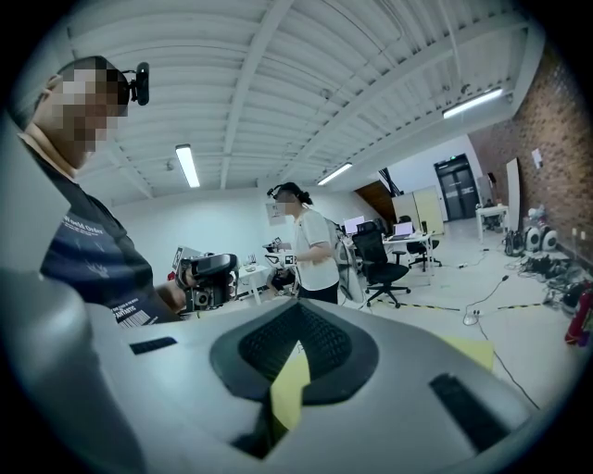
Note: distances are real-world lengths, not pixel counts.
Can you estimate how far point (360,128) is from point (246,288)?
4.30 m
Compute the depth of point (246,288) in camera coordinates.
3.06 m
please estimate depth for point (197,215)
2.85 m
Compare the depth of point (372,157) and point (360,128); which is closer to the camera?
Point (360,128)
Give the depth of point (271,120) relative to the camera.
1.79 m
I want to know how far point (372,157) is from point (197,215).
4.84 m
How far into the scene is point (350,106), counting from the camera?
1.61 m
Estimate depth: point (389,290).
1.73 m
